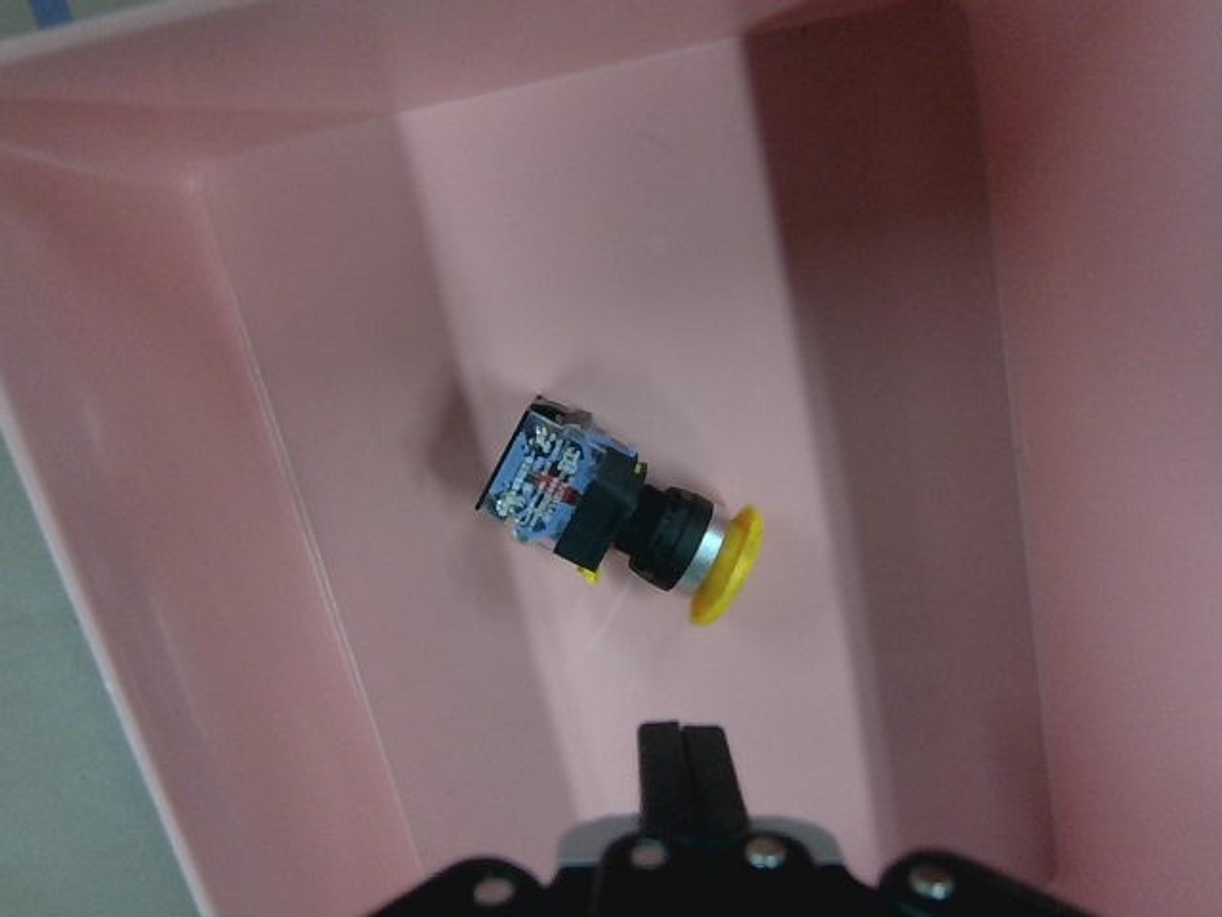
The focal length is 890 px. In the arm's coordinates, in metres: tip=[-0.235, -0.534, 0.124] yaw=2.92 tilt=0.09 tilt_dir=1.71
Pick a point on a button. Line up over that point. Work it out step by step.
Button: pixel (621, 518)
Going straight down, the gripper lands at: (642, 572)
Offset right in the picture: about -0.007 m
Offset up in the picture: about 0.026 m
Picture right, in the arm's axes = (cos(yaw), sin(yaw)) = (cos(2.92), sin(2.92)) = (-0.976, 0.220)
Picture up, in the arm's axes = (-sin(yaw), cos(yaw)) = (-0.220, -0.976)
Move = offset right * picture right + offset up * picture up = -0.007 * (-0.976, 0.220) + 0.026 * (-0.220, -0.976) = (0.001, -0.027) m
Goal = tip + move = (-0.235, -0.534) + (0.001, -0.027) = (-0.234, -0.561) m
Length of the move = sqrt(0.001^2 + (-0.027)^2) = 0.027 m
Already lined up (within 0.02 m)? 0.027 >= 0.02, so no
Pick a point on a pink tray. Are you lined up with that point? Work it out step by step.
Pink tray: pixel (289, 383)
Going straight down, the gripper lands at: (642, 572)
Offset right in the picture: about -0.104 m
Offset up in the picture: about 0.064 m
Picture right, in the arm's axes = (cos(yaw), sin(yaw)) = (cos(2.92), sin(2.92)) = (-0.976, 0.220)
Picture up, in the arm's axes = (-sin(yaw), cos(yaw)) = (-0.220, -0.976)
Move = offset right * picture right + offset up * picture up = -0.104 * (-0.976, 0.220) + 0.064 * (-0.220, -0.976) = (0.087, -0.085) m
Goal = tip + move = (-0.235, -0.534) + (0.087, -0.085) = (-0.148, -0.619) m
Length of the move = sqrt(0.087^2 + (-0.085)^2) = 0.122 m
Lined up (within 0.02 m)? 0.122 >= 0.02, so no
